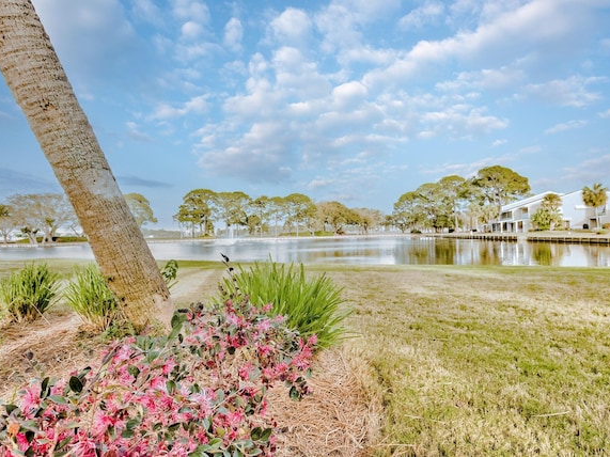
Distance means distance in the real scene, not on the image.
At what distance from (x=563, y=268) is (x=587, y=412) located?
32.0 feet

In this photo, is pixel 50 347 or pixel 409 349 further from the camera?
pixel 409 349

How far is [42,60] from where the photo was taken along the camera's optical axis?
5.61 feet

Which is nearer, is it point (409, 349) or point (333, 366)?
point (333, 366)

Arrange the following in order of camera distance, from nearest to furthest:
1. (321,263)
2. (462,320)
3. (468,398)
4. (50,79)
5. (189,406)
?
1. (189,406)
2. (50,79)
3. (468,398)
4. (462,320)
5. (321,263)

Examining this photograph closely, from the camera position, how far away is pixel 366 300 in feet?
18.1

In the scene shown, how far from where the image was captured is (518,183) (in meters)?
56.8

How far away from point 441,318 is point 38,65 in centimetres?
438

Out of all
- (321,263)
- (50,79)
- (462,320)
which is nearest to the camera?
(50,79)

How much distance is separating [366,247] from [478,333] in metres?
25.6

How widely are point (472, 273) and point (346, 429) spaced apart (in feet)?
27.3

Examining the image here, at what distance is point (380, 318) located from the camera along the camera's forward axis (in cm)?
428

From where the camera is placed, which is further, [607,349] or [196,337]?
[607,349]

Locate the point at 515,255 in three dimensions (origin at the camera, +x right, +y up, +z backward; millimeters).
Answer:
(10748, -1399, -17778)

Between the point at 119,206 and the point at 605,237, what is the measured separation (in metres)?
32.7

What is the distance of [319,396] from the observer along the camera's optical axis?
1.94 meters

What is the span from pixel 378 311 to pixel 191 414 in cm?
407

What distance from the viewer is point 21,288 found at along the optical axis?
3058 millimetres

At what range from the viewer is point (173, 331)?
3.62 feet

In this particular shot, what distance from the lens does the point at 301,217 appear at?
6334cm

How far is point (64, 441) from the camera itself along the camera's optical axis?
0.73 m

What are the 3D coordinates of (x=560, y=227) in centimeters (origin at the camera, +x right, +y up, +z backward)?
(3278, 5, -4478)

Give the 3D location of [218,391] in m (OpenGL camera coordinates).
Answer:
(-0.26, -0.48, -1.02)
